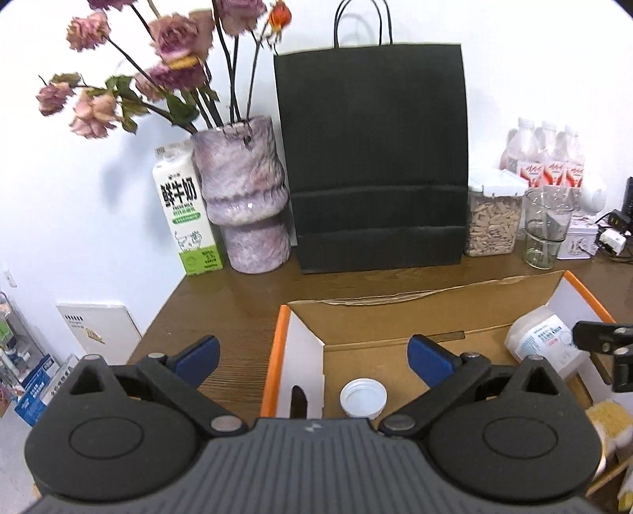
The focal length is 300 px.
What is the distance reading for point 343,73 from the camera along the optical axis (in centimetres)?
32.0

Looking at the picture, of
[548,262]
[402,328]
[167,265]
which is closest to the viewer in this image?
[402,328]

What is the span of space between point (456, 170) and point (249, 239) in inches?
12.65

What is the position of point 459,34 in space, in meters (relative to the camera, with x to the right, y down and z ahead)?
(0.240, -0.383, 0.332)

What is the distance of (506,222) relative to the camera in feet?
1.283

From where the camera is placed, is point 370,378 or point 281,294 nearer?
point 370,378

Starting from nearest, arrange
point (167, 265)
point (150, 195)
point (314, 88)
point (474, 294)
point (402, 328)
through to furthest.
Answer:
point (474, 294) < point (402, 328) < point (314, 88) < point (150, 195) < point (167, 265)

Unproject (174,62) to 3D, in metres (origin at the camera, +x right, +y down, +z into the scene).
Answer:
(-0.149, -0.215, 0.233)

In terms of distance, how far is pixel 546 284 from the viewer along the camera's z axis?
0.263 metres

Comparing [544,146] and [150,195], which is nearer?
[544,146]

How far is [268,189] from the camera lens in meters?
0.414

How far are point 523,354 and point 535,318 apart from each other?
0.130 feet

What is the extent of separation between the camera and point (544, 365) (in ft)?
0.241

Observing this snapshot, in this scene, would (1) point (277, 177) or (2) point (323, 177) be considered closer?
(2) point (323, 177)

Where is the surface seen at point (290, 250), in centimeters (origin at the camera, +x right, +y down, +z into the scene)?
(-4.1, -2.4, 50.6)

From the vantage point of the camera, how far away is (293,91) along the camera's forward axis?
33.6 cm

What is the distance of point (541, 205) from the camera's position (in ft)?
1.207

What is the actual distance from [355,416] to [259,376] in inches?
4.68

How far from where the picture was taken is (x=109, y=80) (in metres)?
0.280

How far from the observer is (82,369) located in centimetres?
7.0

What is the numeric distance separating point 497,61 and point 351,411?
0.566m

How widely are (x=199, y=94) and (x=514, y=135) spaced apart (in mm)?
522

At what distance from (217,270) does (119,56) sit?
1.637ft
